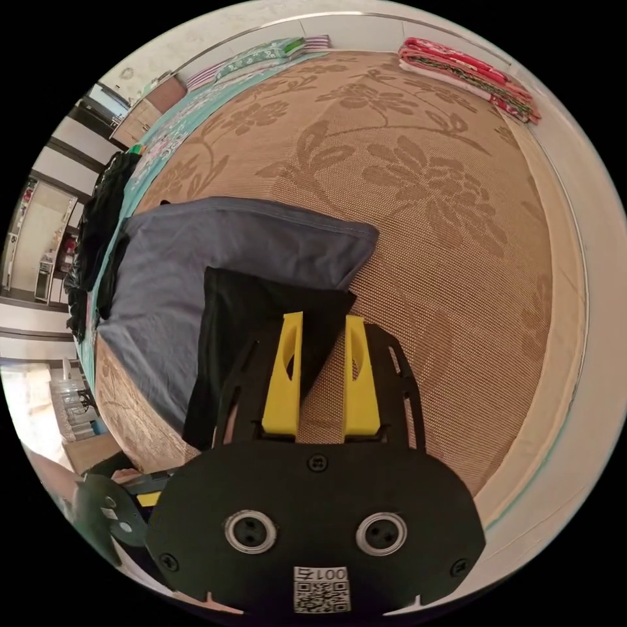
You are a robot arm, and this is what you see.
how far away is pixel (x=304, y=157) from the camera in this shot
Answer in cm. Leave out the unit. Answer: 20.3
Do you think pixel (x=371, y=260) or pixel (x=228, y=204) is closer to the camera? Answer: pixel (x=371, y=260)
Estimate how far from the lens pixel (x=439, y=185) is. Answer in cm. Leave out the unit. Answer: 16.3
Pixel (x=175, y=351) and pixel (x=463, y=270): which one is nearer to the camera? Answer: pixel (x=463, y=270)
